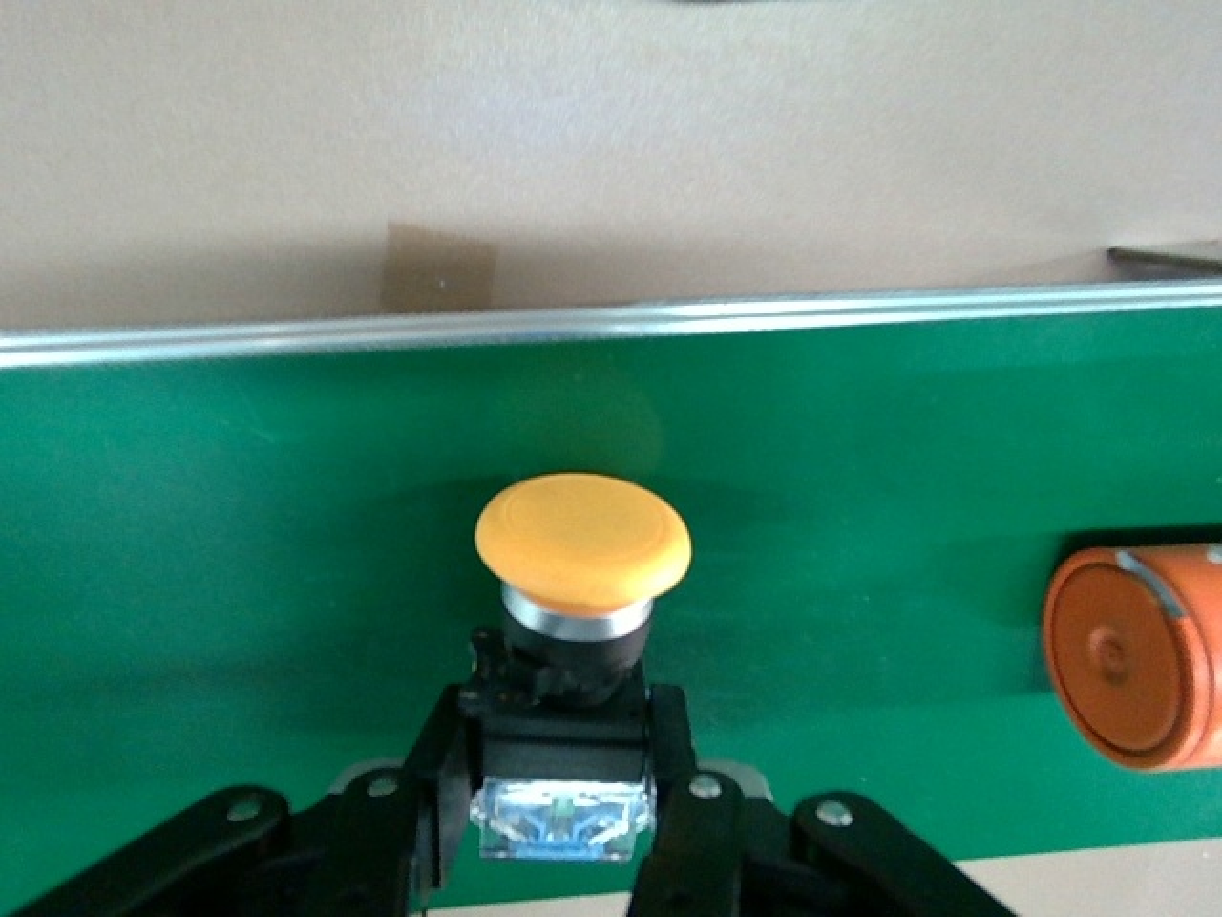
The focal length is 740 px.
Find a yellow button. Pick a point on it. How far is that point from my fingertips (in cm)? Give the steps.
Where the fingertips would meet: pixel (567, 730), depth ≈ 16.4 cm
Yellow button: pixel (587, 545), depth ≈ 13.2 cm
Ahead = object depth - fingertip depth = 13.2 - 16.4 = -3.2 cm
Right of the fingertips ≈ 0.6 cm
Down from the fingertips ≈ -4.5 cm
Total distance = √(ahead² + right² + down²) = √((-3.2)² + 0.6² + (-4.5)²) = 5.6 cm
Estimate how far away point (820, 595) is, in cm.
16.5
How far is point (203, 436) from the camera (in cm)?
14.2
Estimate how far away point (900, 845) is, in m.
0.101
